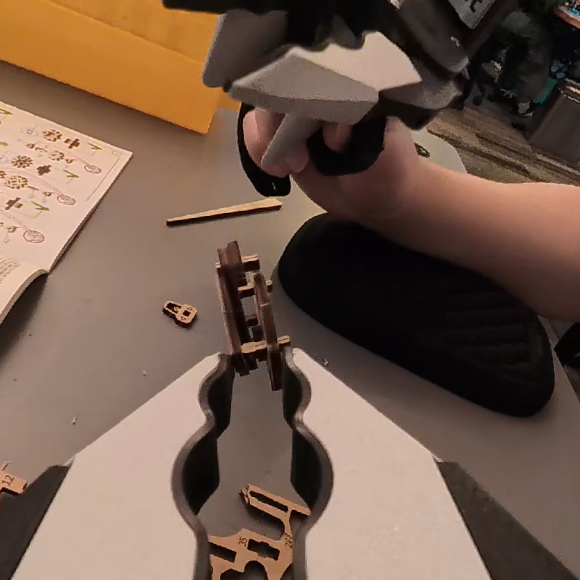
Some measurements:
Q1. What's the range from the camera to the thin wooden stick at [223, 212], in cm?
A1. Roughly 38.3 cm

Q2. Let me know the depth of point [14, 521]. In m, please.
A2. Roughly 0.077 m

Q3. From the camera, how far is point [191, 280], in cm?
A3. Roughly 31.4 cm

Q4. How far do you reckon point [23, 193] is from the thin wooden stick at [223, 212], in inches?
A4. Roughly 4.8 in

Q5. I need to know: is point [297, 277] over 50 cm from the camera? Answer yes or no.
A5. No

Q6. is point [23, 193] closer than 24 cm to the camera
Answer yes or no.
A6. No

